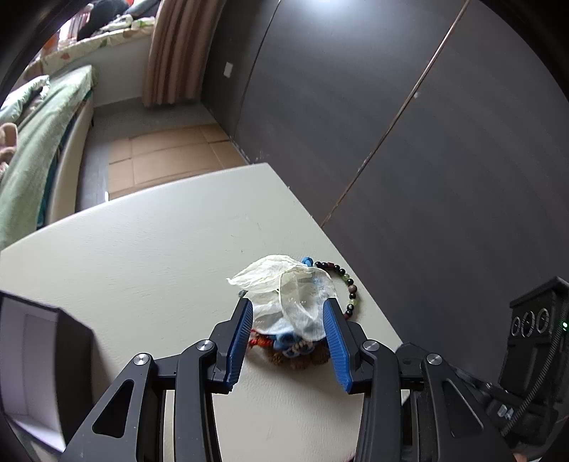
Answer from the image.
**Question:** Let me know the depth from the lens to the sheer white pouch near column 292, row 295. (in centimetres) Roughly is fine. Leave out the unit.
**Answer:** 15

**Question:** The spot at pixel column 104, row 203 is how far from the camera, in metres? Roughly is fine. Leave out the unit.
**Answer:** 0.19

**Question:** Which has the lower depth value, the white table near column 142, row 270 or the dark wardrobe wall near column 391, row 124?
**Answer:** white table

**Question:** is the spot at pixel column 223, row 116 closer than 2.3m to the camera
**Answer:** Yes.

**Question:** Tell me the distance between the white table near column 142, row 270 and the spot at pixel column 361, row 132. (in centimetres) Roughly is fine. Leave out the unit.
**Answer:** 59

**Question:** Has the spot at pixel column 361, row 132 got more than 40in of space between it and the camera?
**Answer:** No.

